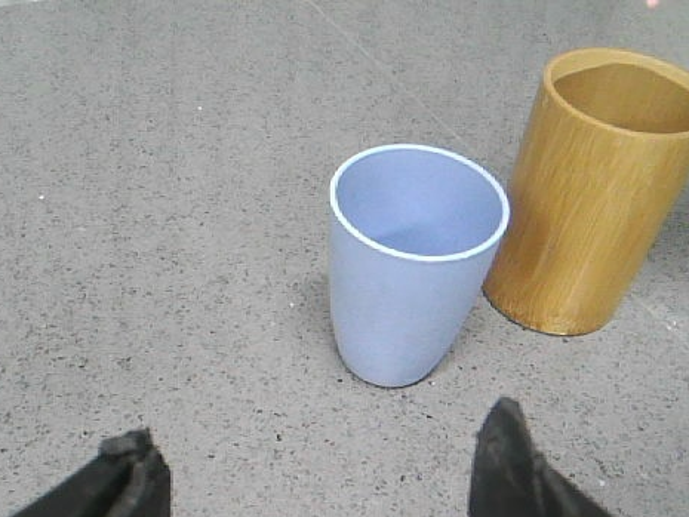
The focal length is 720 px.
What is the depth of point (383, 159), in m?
0.34
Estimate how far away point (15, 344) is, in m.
0.38
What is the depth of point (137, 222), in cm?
45.0
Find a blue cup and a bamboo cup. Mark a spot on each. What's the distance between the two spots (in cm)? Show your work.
Blue cup: pixel (418, 214), depth ≈ 36.1 cm
Bamboo cup: pixel (590, 222), depth ≈ 35.2 cm
Offset in the image plane ≈ 8.2 cm
Depth offset = 36.1 − 35.2 = 0.9 cm
Total distance = √(offset in the image plane² + depth offset²) = √(8.2² + 0.9²) = 8.2 cm
